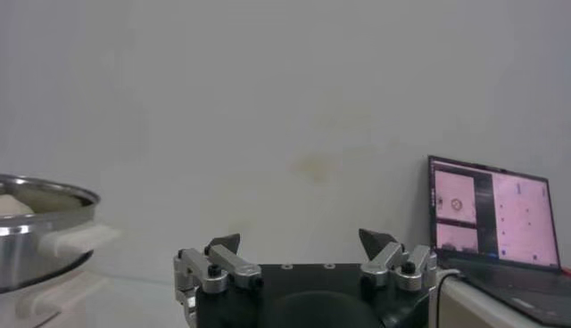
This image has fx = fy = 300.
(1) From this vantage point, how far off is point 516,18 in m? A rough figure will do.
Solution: 0.80 m
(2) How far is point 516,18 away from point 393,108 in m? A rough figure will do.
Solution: 0.45 m
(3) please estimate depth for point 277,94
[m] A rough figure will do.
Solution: 0.71 m
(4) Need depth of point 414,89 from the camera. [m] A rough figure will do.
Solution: 0.76 m
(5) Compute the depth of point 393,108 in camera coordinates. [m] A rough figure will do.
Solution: 0.75 m
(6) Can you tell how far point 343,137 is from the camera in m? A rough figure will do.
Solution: 0.73 m
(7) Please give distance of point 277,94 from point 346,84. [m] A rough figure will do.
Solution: 0.18 m
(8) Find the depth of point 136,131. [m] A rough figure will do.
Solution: 0.66 m
